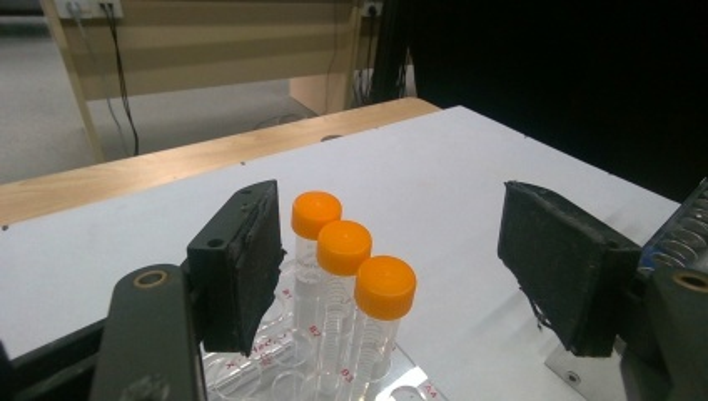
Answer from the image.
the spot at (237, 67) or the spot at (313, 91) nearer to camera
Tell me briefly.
Looks like the spot at (237, 67).
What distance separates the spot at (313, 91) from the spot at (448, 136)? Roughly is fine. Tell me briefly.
About 6 feet, straight-line.
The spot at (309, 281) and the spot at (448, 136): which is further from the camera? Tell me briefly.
Probably the spot at (448, 136).
